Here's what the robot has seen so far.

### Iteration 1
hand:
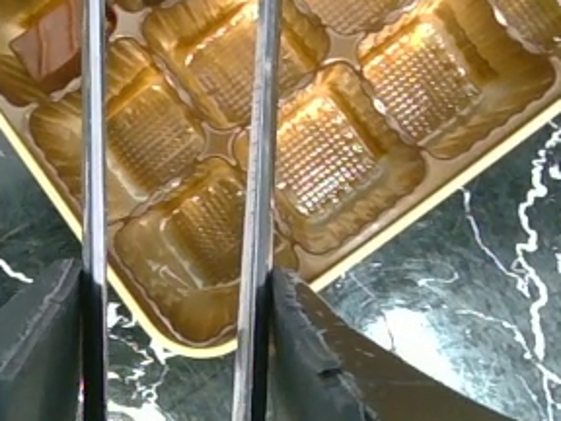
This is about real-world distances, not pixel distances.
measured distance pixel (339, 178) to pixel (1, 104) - 11 cm
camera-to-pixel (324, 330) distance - 11 cm
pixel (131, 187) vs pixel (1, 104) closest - pixel (1, 104)

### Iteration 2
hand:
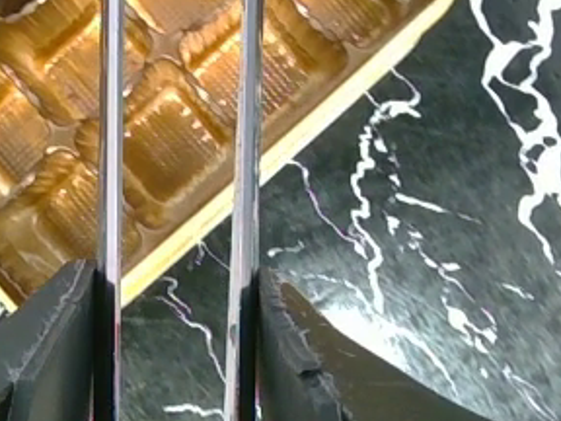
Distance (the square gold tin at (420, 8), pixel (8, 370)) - 21 cm
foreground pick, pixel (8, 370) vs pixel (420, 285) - pixel (8, 370)
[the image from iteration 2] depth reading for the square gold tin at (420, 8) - 26 cm

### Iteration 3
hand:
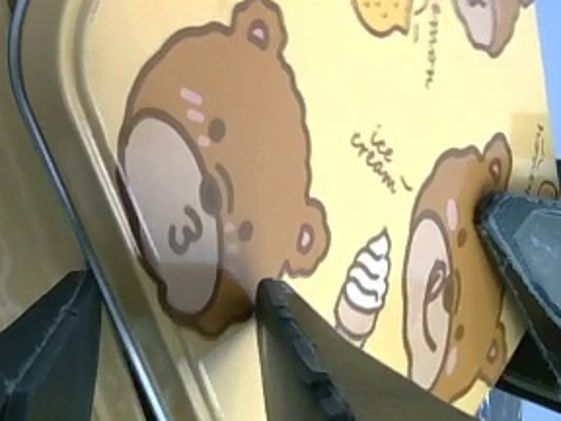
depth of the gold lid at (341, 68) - 17 cm
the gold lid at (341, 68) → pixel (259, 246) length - 5 cm
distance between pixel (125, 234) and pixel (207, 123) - 3 cm

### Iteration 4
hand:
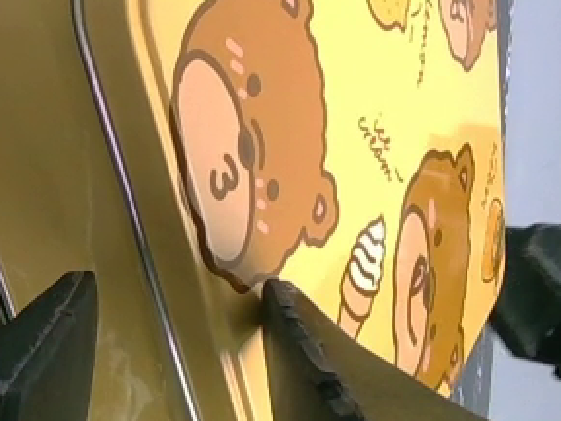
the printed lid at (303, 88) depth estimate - 16 cm
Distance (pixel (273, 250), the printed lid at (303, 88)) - 3 cm
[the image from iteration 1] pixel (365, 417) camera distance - 8 cm
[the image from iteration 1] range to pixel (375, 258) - 26 cm
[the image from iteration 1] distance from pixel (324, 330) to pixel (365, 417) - 3 cm
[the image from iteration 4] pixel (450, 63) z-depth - 24 cm
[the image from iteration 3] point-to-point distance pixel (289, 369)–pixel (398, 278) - 10 cm
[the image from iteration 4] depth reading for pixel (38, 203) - 14 cm
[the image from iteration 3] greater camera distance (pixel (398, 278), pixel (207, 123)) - pixel (398, 278)
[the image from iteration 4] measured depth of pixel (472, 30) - 25 cm
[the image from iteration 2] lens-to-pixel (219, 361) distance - 28 cm
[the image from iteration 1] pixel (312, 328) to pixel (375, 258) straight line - 15 cm
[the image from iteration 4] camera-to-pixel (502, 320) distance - 38 cm
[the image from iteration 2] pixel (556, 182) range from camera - 29 cm
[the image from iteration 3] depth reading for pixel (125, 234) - 12 cm
